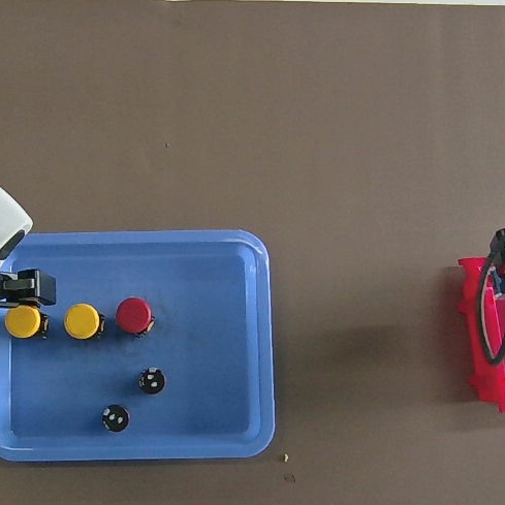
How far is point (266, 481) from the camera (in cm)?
83.7
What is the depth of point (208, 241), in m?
0.84
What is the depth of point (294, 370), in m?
0.85
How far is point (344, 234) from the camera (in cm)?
87.2
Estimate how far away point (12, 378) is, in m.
0.84
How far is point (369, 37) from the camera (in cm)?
89.0
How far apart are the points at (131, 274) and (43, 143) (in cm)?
19.9
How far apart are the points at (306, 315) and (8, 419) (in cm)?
37.5
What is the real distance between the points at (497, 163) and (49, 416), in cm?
63.1
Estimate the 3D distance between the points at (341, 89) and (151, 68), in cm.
23.9
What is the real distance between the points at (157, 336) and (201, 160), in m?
0.23
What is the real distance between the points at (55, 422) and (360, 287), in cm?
40.1
